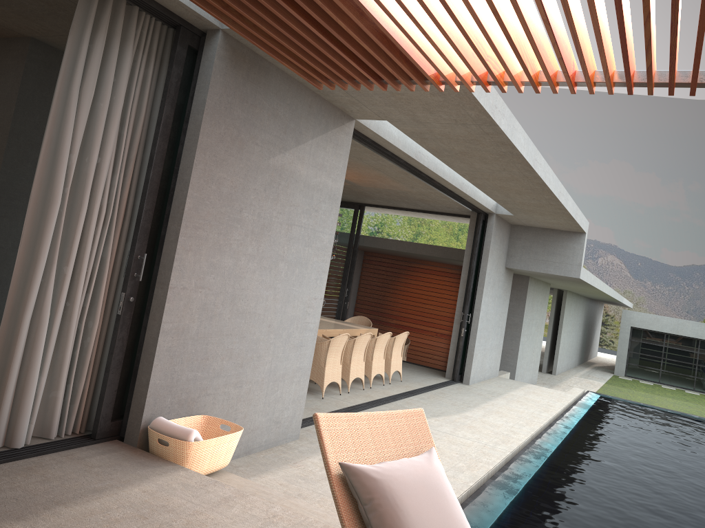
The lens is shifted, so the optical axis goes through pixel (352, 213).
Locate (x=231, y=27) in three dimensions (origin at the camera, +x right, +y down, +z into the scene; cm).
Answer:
(-75, -115, 378)

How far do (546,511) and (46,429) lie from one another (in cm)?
401

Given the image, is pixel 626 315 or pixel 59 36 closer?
pixel 59 36

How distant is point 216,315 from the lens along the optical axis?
469cm

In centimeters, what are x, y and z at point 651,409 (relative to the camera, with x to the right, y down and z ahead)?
(610, 401, 1242)

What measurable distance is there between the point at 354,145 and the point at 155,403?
4.27 m

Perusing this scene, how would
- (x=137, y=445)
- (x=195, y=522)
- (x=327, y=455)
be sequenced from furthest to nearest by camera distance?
(x=137, y=445), (x=195, y=522), (x=327, y=455)

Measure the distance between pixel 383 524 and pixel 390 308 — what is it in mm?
14975

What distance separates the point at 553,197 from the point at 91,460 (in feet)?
23.2

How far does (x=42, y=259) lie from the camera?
373cm

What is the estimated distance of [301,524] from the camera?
3356 mm

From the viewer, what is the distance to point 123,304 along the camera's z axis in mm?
4131

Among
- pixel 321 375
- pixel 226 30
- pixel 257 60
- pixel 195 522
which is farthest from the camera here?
pixel 321 375

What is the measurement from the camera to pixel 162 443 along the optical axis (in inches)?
161

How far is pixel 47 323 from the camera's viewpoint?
3.78m

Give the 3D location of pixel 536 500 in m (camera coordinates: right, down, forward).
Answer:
(1.64, 2.57, 5.43)

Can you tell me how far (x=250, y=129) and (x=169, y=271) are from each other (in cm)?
130

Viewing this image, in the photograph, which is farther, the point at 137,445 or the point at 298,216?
the point at 298,216

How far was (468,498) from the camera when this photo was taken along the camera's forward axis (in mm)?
5157

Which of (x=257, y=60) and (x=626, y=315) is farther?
(x=626, y=315)

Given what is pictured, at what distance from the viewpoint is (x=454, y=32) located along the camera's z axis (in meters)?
3.42

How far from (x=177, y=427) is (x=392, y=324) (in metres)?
13.2

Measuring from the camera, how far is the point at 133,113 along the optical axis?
4.26 meters
